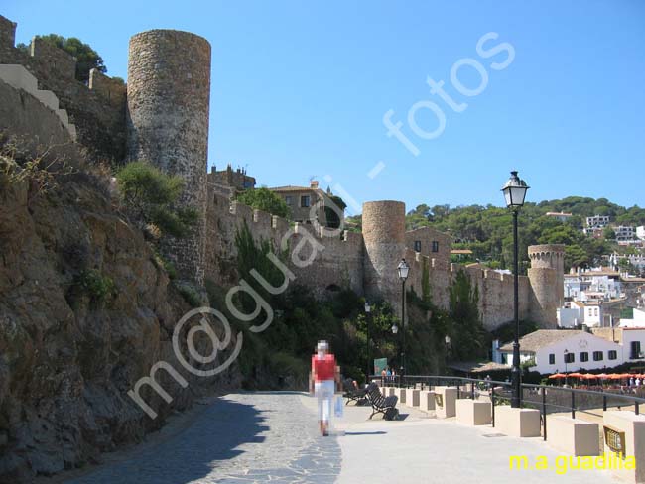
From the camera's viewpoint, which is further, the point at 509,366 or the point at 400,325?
the point at 509,366

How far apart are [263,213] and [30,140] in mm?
23035

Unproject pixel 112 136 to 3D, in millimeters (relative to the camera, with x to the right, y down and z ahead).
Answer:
(-6909, -3479, 23641)

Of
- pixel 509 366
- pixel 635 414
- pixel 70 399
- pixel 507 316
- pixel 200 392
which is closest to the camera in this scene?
pixel 635 414

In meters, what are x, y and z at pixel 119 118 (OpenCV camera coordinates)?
(-6.75, -4.11, 23.89)

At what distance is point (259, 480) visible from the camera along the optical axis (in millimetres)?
8922

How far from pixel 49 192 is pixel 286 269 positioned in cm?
2442

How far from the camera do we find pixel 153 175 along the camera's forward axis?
21.1 m

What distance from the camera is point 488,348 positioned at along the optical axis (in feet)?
174

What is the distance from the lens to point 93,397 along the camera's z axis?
441 inches

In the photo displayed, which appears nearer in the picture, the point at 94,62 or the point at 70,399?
the point at 70,399

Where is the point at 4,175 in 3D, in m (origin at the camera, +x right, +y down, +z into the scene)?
(-4.20, -0.89, 9.49)

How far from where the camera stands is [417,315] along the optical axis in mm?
44844

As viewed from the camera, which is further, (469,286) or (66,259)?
(469,286)

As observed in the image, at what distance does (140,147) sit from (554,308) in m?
47.6

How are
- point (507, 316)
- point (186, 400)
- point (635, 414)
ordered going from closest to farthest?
point (635, 414) → point (186, 400) → point (507, 316)

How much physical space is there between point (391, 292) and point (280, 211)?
1962 centimetres

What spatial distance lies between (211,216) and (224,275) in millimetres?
2580

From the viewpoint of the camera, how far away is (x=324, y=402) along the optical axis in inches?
489

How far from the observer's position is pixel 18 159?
437 inches

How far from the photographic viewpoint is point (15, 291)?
9516 millimetres

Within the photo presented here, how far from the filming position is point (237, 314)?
1097 inches

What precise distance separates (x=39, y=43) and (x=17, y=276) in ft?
50.0
